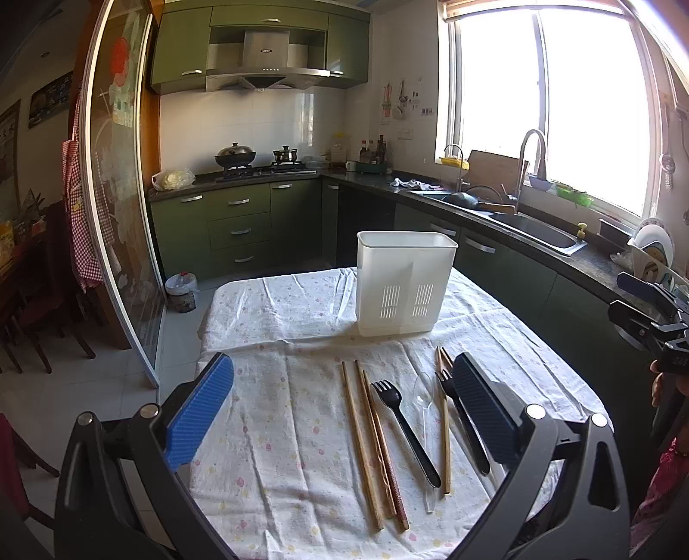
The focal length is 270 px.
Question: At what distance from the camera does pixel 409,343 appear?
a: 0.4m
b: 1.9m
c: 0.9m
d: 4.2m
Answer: a

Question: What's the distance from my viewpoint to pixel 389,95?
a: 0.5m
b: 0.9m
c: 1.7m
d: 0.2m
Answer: c

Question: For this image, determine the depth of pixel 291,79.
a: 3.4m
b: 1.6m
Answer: b

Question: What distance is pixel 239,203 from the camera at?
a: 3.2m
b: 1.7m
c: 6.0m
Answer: b

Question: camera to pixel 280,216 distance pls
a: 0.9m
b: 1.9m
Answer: b

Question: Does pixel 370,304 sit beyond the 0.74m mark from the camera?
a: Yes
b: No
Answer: b

